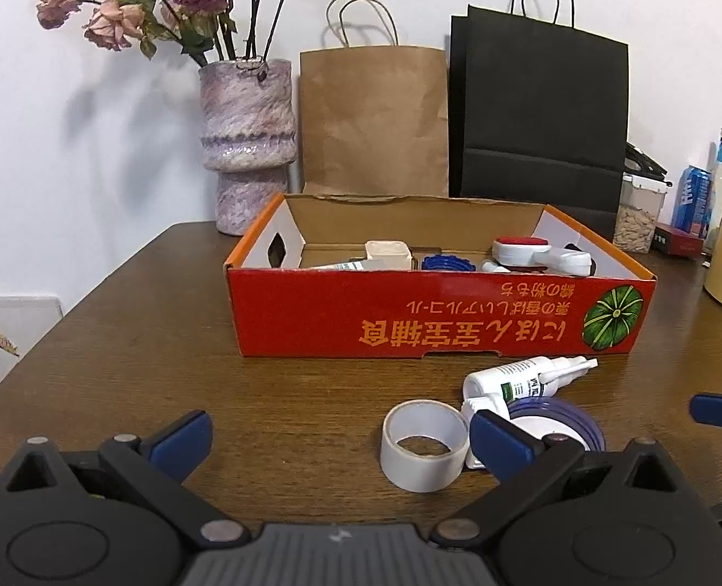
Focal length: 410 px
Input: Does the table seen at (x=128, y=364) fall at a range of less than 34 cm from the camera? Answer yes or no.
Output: Yes
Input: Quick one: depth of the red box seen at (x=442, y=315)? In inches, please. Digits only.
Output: 10.4
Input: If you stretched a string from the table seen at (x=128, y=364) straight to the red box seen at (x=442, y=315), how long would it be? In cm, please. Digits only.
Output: 23.3
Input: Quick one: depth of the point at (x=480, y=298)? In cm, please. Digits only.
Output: 26.0
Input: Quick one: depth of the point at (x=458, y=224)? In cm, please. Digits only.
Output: 47.0
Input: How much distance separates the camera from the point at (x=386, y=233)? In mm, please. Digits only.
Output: 475
